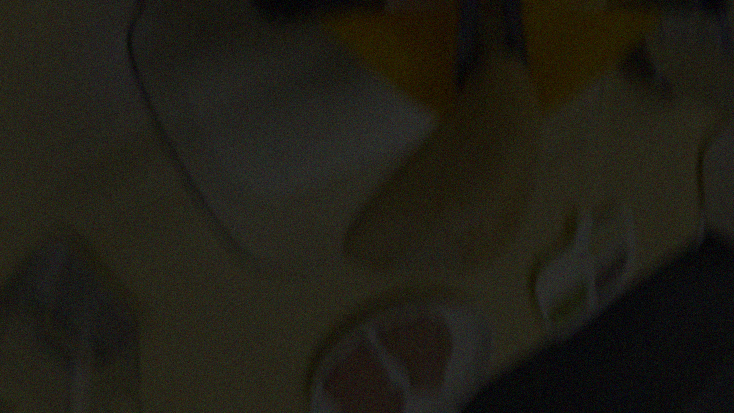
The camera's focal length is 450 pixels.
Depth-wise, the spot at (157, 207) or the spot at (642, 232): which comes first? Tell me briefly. Should be the spot at (157, 207).
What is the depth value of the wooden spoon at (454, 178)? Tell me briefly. 86 mm, roughly.
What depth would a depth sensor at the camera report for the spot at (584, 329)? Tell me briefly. Its depth is about 630 mm.
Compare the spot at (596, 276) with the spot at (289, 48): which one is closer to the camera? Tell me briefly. The spot at (289, 48) is in front.
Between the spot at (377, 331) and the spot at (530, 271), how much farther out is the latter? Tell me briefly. Looks like 63 mm.
